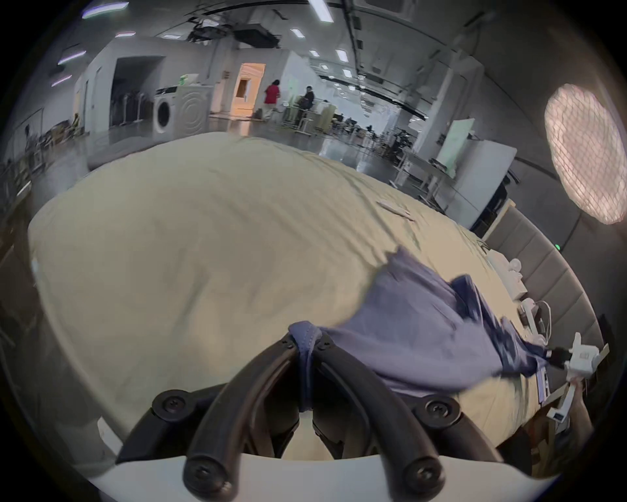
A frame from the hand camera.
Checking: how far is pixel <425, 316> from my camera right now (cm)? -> I'd estimate 25.5cm.
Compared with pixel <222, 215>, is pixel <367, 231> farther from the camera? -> Yes.
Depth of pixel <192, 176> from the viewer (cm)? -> Its depth is about 39.4cm.
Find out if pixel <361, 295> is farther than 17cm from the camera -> Yes.
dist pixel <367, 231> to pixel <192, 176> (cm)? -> About 47.7cm, straight-line.
